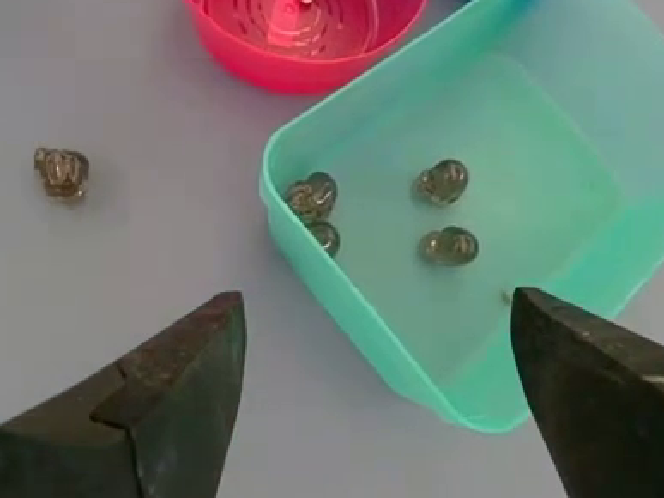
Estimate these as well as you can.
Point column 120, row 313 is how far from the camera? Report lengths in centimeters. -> about 22.6 cm
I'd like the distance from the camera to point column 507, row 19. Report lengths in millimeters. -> about 273 mm
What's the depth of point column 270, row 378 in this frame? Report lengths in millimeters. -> about 233 mm
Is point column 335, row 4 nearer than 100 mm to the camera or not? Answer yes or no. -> no
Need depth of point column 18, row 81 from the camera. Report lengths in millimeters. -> about 240 mm
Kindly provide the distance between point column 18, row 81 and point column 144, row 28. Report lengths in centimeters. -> about 6.2 cm
